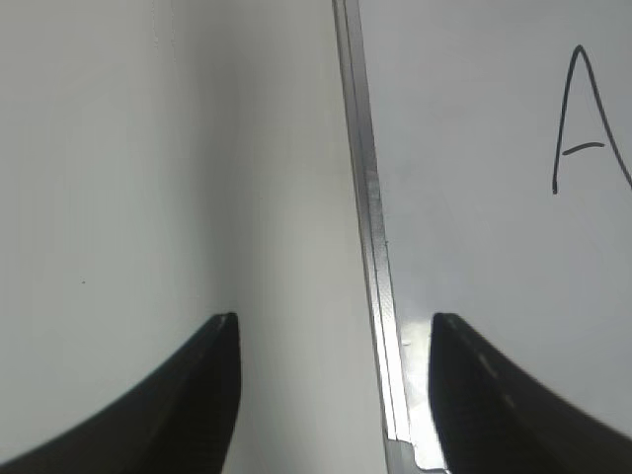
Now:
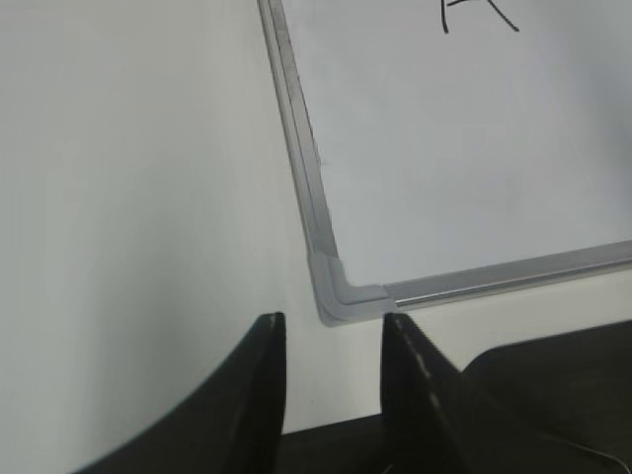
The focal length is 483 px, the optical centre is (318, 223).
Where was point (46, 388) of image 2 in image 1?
out of view
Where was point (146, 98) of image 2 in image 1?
[198, 279]
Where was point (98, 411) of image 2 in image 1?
out of view
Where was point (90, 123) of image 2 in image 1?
[149, 307]
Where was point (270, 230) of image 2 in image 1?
[312, 436]
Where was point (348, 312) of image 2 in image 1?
out of view
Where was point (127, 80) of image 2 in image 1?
[180, 256]
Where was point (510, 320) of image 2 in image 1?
out of view
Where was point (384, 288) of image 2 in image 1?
out of view
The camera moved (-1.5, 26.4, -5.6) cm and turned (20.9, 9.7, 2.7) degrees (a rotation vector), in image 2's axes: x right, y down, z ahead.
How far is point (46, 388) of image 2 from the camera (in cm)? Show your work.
Match in image 1: out of view, so can't triangulate
Estimated depth ≈ 27.6 cm
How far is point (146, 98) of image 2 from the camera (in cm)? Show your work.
Match in image 1: (198, 279)
Lens distortion: small
With the camera's turn undone = (198, 279) rotated by (-20.9, -9.7, -2.7) degrees = (92, 495)
Disparity in y = 495 - 98 = 397 px
Pixels from centre = 495 - 223 = 272 px
Depth = (focal length * move down - pixels from centre * move ahead) / disparity = (483 * 26.4 - 272 * (-5.6)) / 397 = (12751.2 - (-1523.2)) / 397 = 14274.4 / 397 = 36.0 cm
